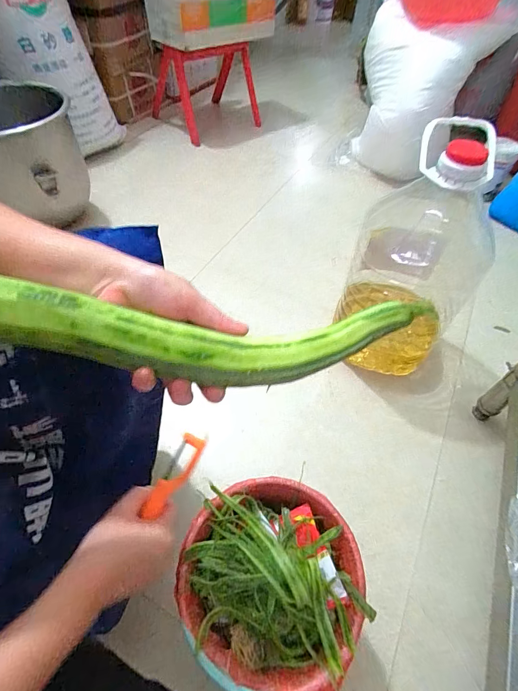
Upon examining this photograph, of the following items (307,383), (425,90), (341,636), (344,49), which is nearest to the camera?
(341,636)

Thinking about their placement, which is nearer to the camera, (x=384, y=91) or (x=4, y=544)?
(x=4, y=544)

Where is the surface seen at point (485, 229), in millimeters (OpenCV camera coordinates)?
(460, -235, 711)

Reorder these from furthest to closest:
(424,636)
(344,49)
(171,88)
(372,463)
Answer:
(344,49)
(171,88)
(372,463)
(424,636)

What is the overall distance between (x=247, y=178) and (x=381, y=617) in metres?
1.452

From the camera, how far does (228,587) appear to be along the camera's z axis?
17.48 inches

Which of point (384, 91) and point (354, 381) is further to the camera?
point (384, 91)

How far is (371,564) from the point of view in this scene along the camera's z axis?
65.2 cm

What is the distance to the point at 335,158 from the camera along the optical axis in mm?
1570

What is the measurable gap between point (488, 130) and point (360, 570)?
2.351 feet

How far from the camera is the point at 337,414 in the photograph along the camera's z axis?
2.764ft

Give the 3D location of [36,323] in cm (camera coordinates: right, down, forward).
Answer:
(-14.6, -1.4, 23.0)

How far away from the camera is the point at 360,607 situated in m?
0.415

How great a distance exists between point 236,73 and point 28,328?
221.0 centimetres

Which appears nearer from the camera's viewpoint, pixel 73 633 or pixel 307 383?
pixel 73 633

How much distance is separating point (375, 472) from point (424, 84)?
132.7 centimetres

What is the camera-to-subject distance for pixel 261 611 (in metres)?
0.424

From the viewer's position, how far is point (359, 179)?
1483 mm

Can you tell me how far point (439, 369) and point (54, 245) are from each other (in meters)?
0.911

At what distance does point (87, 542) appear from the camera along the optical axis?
1.100ft

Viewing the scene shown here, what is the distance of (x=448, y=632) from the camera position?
0.597 meters

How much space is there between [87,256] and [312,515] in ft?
1.388

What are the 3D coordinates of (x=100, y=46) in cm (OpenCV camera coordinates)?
(-70.4, -132.9, 155.8)
